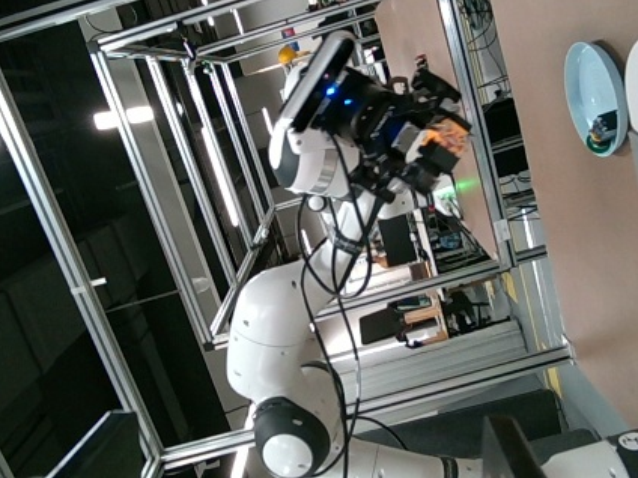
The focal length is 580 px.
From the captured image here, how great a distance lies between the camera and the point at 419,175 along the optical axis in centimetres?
58.0

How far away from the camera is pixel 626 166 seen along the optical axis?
2.862 feet

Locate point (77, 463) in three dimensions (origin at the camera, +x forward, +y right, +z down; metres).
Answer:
(0.127, -0.051, 0.047)

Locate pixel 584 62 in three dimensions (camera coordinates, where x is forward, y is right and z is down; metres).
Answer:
(0.884, 0.420, -0.280)

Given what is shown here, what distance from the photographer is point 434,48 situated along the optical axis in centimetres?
227.6

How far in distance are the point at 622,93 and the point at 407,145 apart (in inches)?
16.94

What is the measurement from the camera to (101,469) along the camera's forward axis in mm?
133

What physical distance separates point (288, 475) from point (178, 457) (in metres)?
0.98

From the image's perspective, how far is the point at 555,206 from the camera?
1.29 m

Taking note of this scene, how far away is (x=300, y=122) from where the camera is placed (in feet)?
1.89

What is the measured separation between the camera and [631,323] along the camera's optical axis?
104.2 cm

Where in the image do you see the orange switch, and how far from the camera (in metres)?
[437, 134], 0.566 metres

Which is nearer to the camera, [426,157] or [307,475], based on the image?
[426,157]

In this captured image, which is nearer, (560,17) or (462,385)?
(560,17)

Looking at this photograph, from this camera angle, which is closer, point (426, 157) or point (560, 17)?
point (426, 157)

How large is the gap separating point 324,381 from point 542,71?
751 millimetres

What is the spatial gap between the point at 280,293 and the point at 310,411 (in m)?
0.17

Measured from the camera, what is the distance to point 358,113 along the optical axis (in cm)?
56.6
